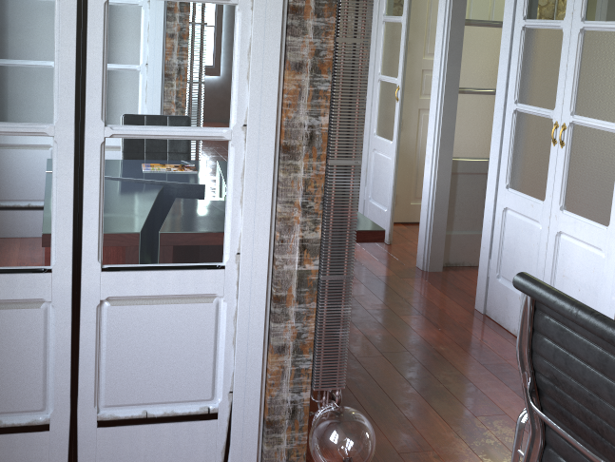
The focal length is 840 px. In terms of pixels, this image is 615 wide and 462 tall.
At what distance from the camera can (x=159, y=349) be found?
281 centimetres

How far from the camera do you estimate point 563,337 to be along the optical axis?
178 centimetres

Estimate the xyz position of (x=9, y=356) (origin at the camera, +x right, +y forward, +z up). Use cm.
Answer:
(-94, 267, -39)

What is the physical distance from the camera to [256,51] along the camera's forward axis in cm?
263

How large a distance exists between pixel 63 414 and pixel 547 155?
2577 mm

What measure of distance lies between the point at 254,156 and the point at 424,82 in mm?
4045

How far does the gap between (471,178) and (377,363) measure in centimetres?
198

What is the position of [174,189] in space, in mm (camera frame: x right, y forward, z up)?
(-427, 2692, 133)

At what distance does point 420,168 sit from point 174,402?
4.16 meters

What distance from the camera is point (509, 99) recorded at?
443 centimetres

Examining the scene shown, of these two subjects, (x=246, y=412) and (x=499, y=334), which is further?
(x=499, y=334)

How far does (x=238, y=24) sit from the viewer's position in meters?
2.61

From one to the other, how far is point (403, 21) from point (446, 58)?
712 mm

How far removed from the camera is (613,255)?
365 cm

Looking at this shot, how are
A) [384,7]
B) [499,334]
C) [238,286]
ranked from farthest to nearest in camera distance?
[384,7] → [499,334] → [238,286]

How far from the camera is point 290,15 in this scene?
262cm

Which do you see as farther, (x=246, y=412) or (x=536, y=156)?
(x=536, y=156)

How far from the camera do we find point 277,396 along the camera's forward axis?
2.94 meters

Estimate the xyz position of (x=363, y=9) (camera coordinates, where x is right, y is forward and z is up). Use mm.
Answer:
(180, 2653, 708)

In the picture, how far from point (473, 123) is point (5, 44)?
3591 mm

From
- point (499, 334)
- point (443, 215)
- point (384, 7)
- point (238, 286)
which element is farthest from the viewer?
point (384, 7)

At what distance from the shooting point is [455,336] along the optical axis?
14.4 ft

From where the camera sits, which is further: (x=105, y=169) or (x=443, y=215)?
(x=443, y=215)
